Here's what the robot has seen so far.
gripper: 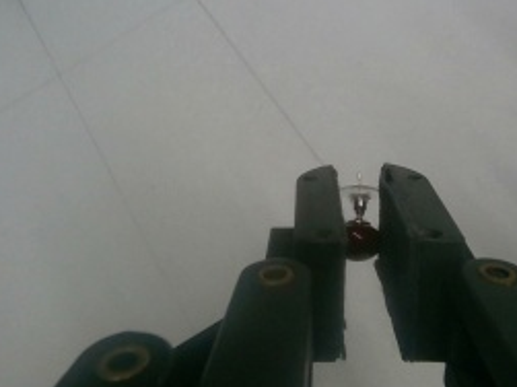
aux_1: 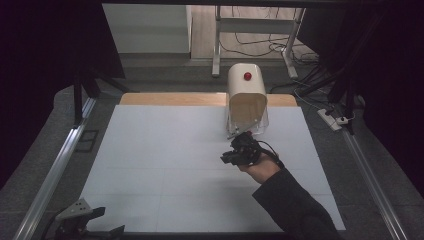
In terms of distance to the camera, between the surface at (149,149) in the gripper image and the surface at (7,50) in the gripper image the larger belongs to the surface at (7,50) in the gripper image.
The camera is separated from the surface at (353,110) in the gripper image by 22.2 centimeters.
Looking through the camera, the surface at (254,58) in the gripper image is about 24.6 centimeters away.
